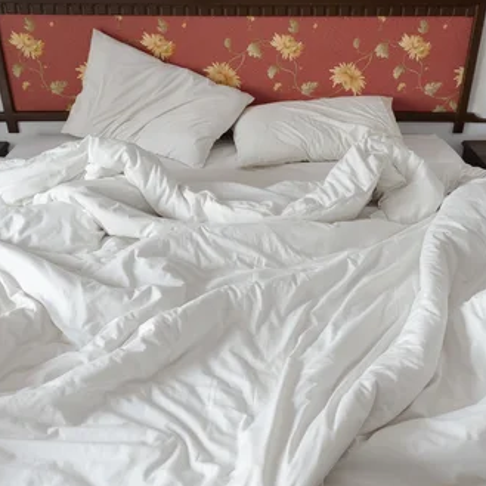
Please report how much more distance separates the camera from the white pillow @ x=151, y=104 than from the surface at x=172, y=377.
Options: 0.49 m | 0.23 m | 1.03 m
1.03 m
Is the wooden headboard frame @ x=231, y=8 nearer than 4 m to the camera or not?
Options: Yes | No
Yes
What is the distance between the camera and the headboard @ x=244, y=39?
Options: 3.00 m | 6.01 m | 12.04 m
3.00 m
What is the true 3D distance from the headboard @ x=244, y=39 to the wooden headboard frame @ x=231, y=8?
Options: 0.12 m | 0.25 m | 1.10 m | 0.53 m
0.12 m
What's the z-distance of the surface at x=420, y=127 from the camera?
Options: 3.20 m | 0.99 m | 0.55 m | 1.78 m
3.20 m
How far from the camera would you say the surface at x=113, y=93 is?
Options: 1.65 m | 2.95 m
2.95 m
